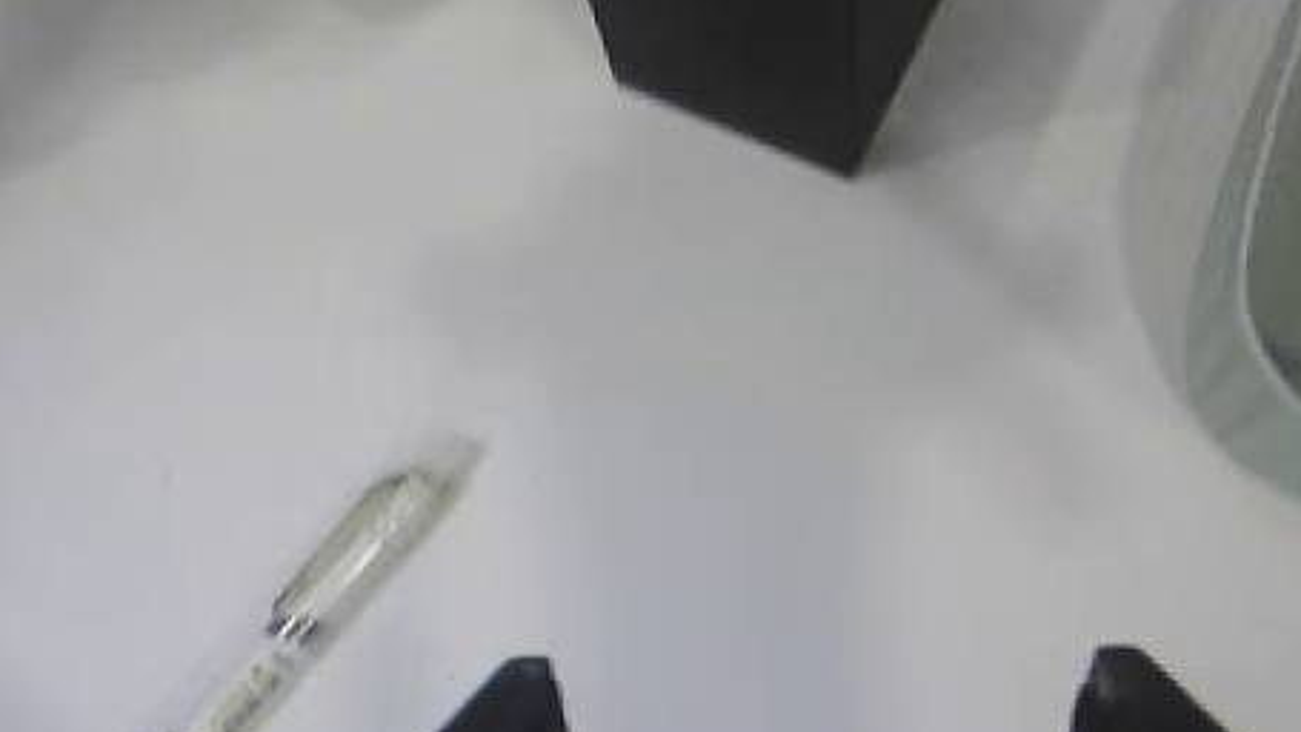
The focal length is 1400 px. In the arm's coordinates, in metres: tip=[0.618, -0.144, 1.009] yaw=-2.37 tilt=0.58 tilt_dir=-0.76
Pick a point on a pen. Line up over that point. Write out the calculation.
Pen: pixel (253, 693)
Spot straight below the gripper: (819, 640)
Error right in the image ≈ -0.133 m
Error up in the image ≈ -0.010 m
Image right, in the arm's axes = (cos(yaw), sin(yaw)) = (cos(-2.37), sin(-2.37)) = (-0.717, -0.697)
Image up, in the arm's axes = (-sin(yaw), cos(yaw)) = (0.697, -0.717)
Move = error right × image right + error up × image up = -0.133 × (-0.717, -0.697) + (-0.010) × (0.697, -0.717) = (0.088, 0.100) m
Target = tip + move = (0.618, -0.144) + (0.088, 0.100) = (0.706, -0.044) m
Distance to move = √(0.088² + 0.100²) = 0.133 m
Already lined up (within 0.02 m)? 0.133 ≥ 0.02, so no
